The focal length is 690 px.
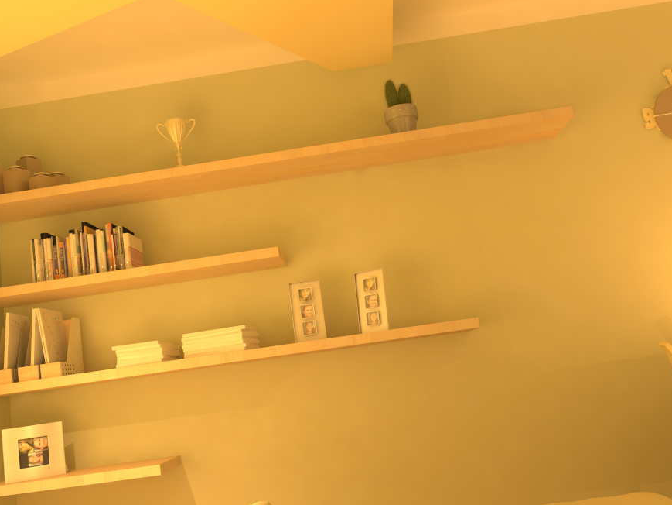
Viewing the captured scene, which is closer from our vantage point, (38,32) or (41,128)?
(38,32)

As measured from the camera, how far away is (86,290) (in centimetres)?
295

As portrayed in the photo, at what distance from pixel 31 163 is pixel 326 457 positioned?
1870mm

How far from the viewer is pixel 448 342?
301 cm

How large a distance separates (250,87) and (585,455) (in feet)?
7.27

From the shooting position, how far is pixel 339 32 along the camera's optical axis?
9.00 ft

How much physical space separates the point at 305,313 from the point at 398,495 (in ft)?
2.87

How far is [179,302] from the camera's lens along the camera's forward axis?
3093mm

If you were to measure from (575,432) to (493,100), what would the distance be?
1515 millimetres

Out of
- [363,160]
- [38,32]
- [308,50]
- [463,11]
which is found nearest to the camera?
[38,32]

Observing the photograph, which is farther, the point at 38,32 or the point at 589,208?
the point at 589,208

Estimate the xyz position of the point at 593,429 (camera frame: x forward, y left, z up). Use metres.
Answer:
(2.93, -1.09, -0.75)

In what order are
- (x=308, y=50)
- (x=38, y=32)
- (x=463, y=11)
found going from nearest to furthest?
(x=38, y=32), (x=308, y=50), (x=463, y=11)

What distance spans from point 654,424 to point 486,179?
1.27m

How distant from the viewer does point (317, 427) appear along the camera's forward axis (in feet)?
9.76

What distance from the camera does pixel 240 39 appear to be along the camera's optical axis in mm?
3178

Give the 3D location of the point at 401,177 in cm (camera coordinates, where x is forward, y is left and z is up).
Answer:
(315, -30, 34)

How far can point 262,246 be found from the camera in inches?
123

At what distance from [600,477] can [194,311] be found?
6.20ft

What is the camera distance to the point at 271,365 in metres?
3.03

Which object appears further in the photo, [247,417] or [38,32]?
[247,417]

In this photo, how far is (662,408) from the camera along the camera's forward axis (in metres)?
2.93

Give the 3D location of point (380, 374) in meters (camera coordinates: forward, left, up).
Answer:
(3.00, -0.20, -0.53)
